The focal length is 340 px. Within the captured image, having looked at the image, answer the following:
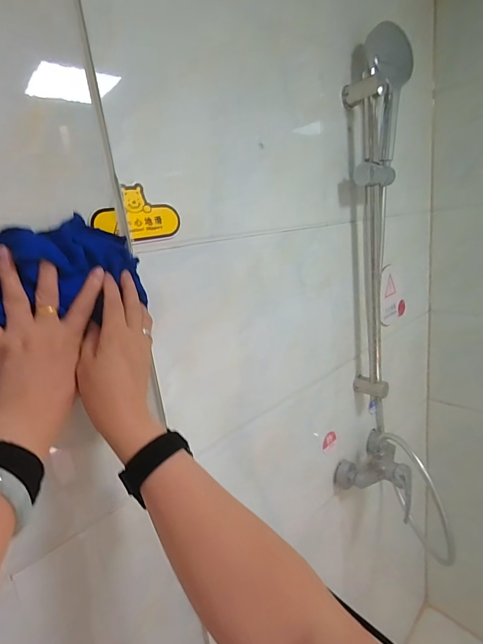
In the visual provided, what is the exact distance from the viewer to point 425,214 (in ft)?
3.158

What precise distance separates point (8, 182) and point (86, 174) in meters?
0.072

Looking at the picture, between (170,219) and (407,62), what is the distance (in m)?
0.564

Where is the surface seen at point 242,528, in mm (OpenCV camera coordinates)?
(1, 166, 276)

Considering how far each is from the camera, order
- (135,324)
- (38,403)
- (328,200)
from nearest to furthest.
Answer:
(38,403), (135,324), (328,200)

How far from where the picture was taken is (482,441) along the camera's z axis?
1006 mm

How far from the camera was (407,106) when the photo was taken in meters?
0.916

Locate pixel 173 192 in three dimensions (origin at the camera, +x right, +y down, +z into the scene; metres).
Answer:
(-0.090, -0.172, 0.458)

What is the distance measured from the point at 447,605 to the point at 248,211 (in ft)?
4.963

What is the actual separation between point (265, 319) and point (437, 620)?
4.247ft

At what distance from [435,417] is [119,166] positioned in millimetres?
1146

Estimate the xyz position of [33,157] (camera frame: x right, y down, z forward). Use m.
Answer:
(-0.208, -0.164, 0.343)

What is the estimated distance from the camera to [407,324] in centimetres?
107.4

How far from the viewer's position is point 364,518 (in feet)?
3.148

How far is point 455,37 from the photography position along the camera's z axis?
92.6 centimetres

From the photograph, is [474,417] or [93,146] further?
[474,417]

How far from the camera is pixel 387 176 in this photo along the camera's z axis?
658 millimetres

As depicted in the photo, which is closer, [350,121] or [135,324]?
[135,324]

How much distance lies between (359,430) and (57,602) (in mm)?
666

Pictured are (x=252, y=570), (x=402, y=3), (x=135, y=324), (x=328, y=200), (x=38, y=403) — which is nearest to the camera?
(x=252, y=570)

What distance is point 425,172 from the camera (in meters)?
0.915

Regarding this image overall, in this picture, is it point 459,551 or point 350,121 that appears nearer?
point 350,121

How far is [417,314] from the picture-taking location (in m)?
1.035
